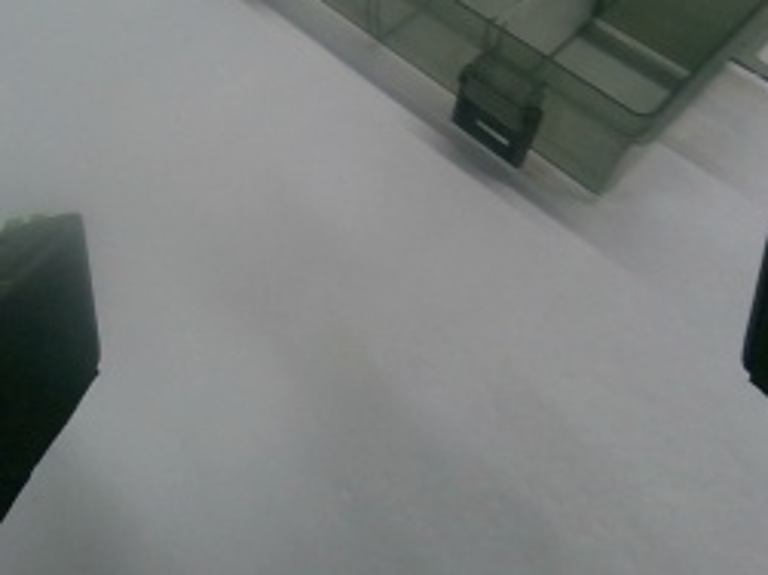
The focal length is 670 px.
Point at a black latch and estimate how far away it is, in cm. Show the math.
Position in the image: (497, 108)
Edges: (460, 89), (536, 127)
Size in pixels = √((536 − 460)² + (127 − 89)²) = 85 px
Actual size ≈ 2.5 cm
Depth = focal length × actual size ÷ size in pixels = 670 × 2.5 ÷ 85 = 19.7 cm
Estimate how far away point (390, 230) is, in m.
0.202
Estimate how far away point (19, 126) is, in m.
0.229
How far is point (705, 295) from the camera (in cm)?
18.7
